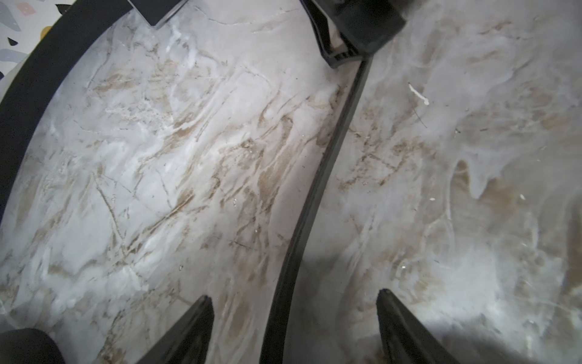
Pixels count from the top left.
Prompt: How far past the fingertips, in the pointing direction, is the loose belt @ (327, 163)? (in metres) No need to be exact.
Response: 0.07

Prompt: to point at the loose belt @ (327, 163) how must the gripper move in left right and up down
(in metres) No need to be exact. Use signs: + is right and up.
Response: (+0.03, +0.04)

